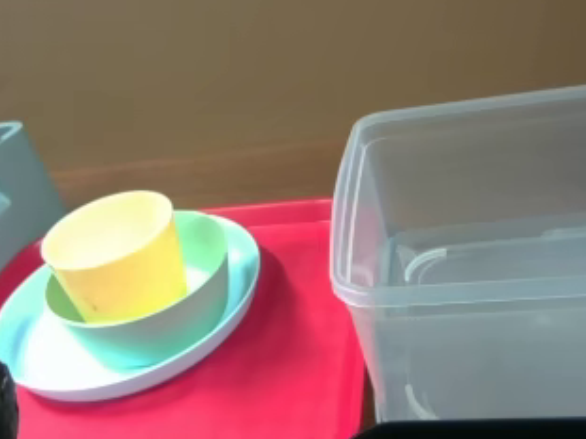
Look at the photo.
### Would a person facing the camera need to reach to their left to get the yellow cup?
no

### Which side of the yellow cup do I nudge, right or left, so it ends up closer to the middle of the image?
left

